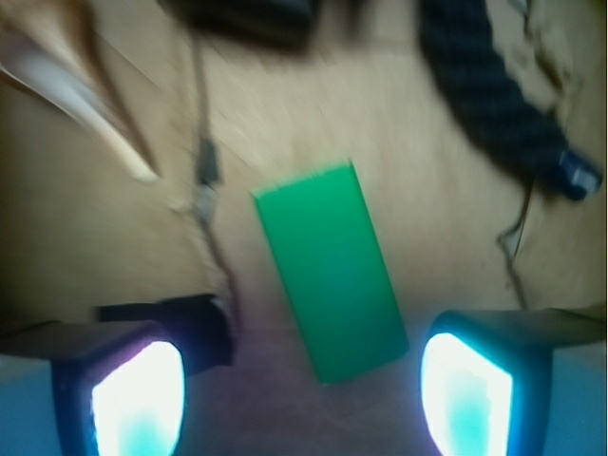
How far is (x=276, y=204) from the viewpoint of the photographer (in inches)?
3.36

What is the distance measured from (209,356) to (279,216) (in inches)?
2.21

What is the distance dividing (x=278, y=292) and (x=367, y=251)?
0.107 ft

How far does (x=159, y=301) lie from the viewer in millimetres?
103

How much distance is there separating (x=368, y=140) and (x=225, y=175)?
4.6cm

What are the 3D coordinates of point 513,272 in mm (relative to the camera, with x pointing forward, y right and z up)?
(98, 73, -13)

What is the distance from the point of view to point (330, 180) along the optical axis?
85mm

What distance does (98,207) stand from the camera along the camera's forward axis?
10.0 cm

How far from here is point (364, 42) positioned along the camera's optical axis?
9.3cm

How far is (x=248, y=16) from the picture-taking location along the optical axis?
81mm

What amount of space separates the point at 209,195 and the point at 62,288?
0.204ft

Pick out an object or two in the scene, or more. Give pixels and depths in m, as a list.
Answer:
- green block (329, 271): 0.088 m

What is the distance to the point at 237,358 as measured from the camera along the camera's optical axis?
105 millimetres

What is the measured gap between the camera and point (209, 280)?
0.336 feet

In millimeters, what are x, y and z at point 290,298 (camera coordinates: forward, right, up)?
(89, 0, -19)
